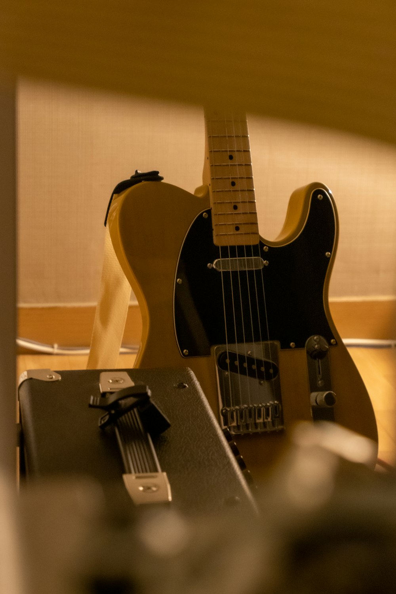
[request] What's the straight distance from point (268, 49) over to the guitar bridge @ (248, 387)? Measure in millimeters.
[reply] 676 millimetres.
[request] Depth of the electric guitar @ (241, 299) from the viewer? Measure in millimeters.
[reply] 1126 millimetres.
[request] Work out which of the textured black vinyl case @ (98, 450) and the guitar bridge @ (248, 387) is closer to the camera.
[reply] The textured black vinyl case.
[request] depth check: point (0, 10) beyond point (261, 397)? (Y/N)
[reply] N.
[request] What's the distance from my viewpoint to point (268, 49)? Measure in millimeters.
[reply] 470 millimetres.
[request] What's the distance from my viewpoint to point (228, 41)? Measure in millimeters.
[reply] 469 millimetres.
